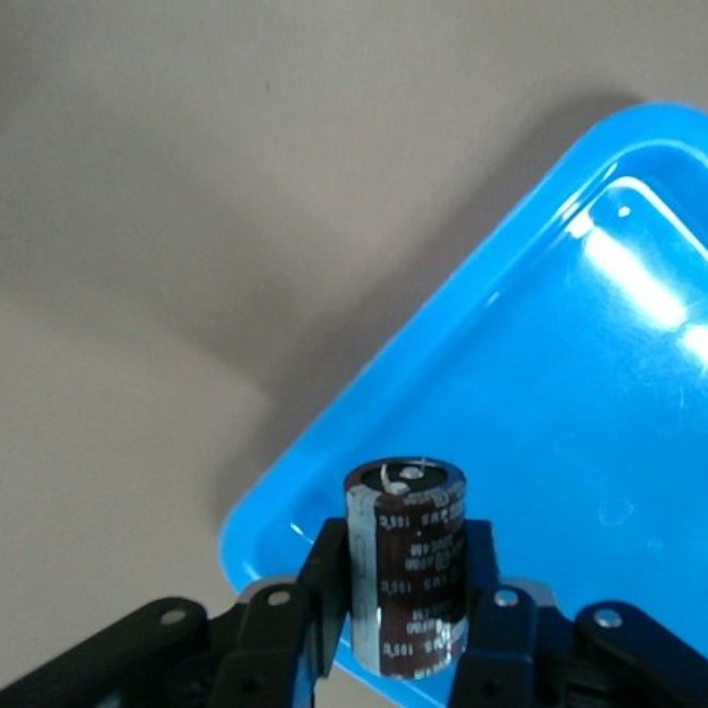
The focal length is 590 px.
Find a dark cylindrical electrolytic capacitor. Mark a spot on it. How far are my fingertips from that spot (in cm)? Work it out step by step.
Where the fingertips would meet: pixel (406, 573), depth ≈ 16.4 cm
Dark cylindrical electrolytic capacitor: pixel (405, 500), depth ≈ 13.4 cm
Ahead = object depth - fingertip depth = 13.4 - 16.4 = -3.0 cm
Right of the fingertips ≈ 0.2 cm
Down from the fingertips ≈ -2.8 cm
Distance = sqrt(ahead^2 + right^2 + down^2) = sqrt((-3.0)^2 + 0.2^2 + (-2.8)^2) = 4.1 cm
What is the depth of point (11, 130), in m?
0.216
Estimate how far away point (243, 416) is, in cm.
25.4
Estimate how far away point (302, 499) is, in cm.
24.2
